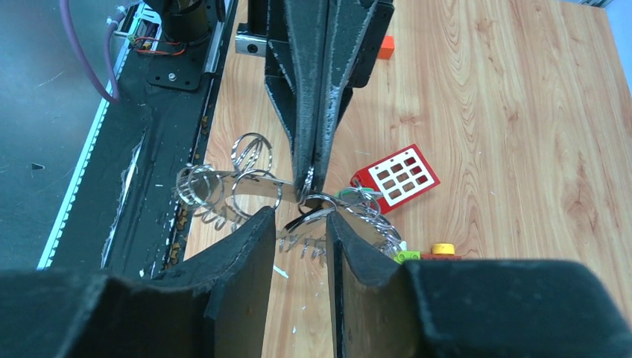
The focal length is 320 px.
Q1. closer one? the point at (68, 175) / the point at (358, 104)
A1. the point at (68, 175)

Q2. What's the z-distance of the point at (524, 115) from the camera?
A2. about 521 millimetres

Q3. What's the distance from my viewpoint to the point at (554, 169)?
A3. about 493 millimetres

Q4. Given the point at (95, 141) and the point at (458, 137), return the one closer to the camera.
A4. the point at (95, 141)

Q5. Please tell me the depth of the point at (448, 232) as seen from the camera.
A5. about 433 millimetres

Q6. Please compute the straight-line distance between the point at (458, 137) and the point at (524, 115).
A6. about 136 millimetres

